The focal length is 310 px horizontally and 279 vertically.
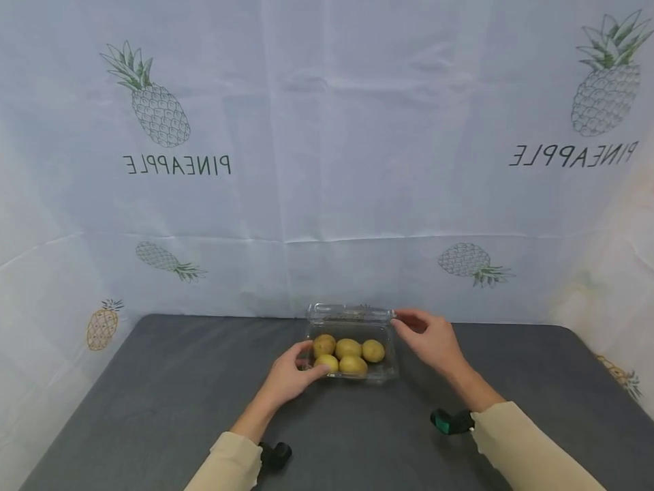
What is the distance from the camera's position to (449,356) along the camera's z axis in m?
0.504

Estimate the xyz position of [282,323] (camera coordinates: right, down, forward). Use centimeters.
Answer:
(-11.1, 21.2, 76.3)

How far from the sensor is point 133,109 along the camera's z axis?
439mm

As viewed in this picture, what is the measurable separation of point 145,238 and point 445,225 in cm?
57.9

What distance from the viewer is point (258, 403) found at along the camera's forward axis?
0.479 metres

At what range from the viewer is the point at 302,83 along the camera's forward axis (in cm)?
42.1

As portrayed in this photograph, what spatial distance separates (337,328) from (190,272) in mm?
340

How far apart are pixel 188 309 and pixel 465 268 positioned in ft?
2.079

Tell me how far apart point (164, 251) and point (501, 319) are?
0.744m

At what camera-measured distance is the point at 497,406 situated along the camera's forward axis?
43.3 centimetres

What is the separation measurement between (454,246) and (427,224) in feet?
0.269

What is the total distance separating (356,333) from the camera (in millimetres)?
673

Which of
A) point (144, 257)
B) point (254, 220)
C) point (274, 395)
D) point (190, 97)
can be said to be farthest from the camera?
point (144, 257)

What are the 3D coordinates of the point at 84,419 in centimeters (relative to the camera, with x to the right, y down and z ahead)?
(-44.7, 35.8, 52.9)

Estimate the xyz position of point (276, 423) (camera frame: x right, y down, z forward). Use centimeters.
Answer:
(-8.7, 33.6, 52.6)

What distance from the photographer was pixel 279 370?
0.526m

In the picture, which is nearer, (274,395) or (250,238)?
(274,395)

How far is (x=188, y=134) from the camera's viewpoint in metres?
0.463

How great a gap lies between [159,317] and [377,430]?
0.557m

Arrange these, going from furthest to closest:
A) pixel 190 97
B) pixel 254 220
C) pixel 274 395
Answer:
1. pixel 254 220
2. pixel 274 395
3. pixel 190 97

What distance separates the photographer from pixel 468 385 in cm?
47.2

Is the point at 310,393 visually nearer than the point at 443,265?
Yes

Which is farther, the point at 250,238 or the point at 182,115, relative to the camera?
the point at 250,238
